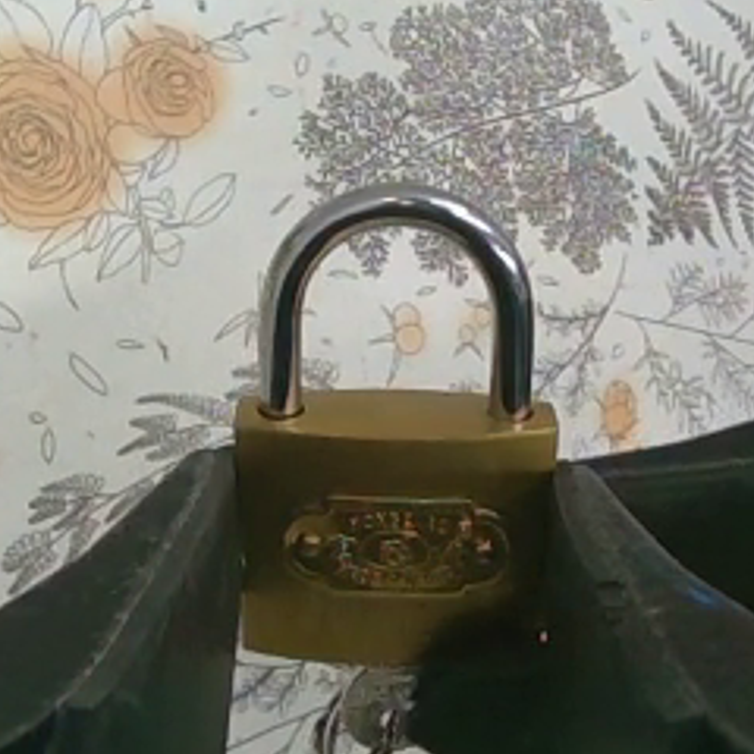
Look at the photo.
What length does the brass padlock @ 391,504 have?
5.5 centimetres

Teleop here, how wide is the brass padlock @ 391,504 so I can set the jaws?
3.5 centimetres

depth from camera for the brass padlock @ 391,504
13.7 centimetres

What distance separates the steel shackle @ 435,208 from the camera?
13.2 centimetres

